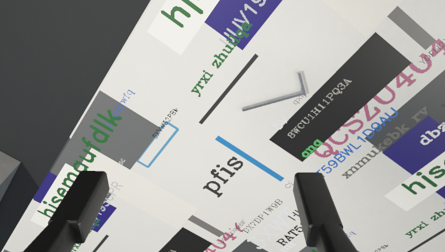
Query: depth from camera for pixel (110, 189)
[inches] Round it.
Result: 19 in
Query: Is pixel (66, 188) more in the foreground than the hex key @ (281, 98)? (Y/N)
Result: N
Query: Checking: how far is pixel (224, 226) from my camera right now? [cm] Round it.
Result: 51 cm
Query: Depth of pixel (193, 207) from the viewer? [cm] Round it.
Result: 49 cm
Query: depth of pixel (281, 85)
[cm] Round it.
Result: 39 cm
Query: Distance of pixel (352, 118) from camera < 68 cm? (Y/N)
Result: Y
